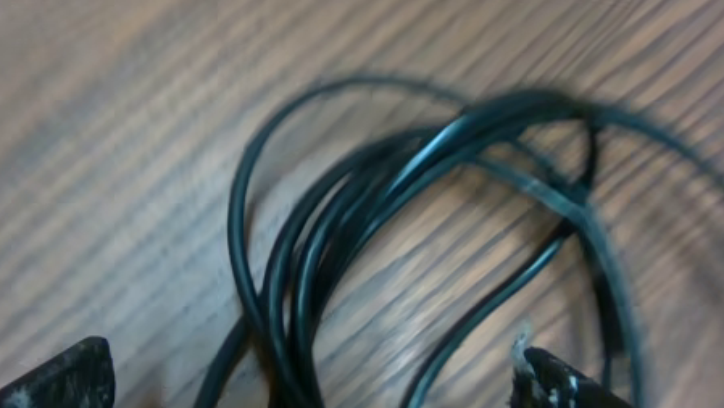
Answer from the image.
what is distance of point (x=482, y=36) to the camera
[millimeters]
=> Estimated at 195 millimeters.
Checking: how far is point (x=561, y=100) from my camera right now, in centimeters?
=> The depth is 18.8 centimeters.
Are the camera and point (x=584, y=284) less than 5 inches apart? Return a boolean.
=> False
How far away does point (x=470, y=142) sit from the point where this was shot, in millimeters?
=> 158 millimeters.
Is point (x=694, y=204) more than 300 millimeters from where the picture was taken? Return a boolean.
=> False
